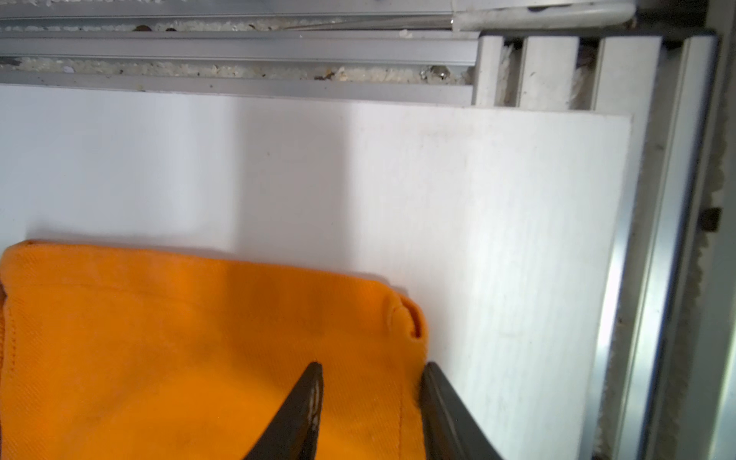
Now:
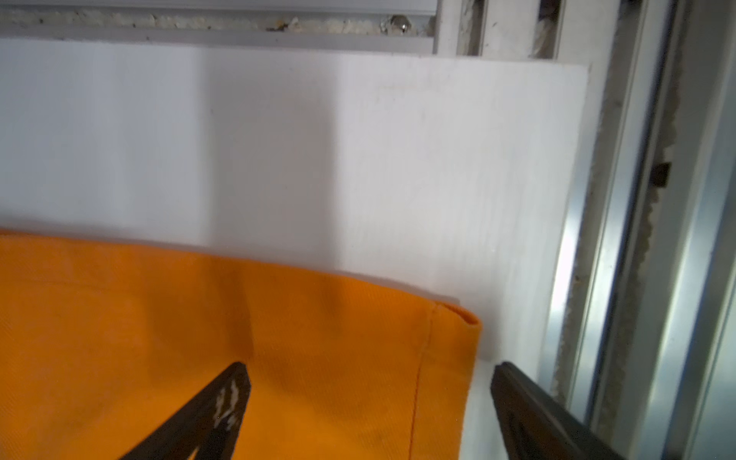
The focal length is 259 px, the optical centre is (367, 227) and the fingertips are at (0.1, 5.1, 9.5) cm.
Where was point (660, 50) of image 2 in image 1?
[703, 97]
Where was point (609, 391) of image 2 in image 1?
[660, 445]
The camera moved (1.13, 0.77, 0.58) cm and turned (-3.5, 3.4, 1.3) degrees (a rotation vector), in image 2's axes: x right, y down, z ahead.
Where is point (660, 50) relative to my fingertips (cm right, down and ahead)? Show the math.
In image 1: (703, 97)
Lens distortion: small, but non-square pixels can throw off triangulation
Depth ~ 10.0 cm
Right of the camera ~ 11.3 cm
Down from the camera ~ -6.4 cm
Offset = (right, down, depth) - fingertips = (11.3, -6.4, 10.0) - (0.1, 5.1, 9.5) = (11.2, -11.5, 0.5) cm
Between the fingers? no
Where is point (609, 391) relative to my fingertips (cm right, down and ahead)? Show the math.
In image 1: (660, 445)
Lens distortion: small, but non-square pixels can throw off triangulation
Depth ~ 11.9 cm
Right of the camera ~ 11.1 cm
Down from the camera ~ 7.1 cm
Offset = (right, down, depth) - fingertips = (11.1, 7.1, 11.9) - (0.1, 5.1, 9.5) = (11.0, 2.0, 2.4) cm
Between the fingers? no
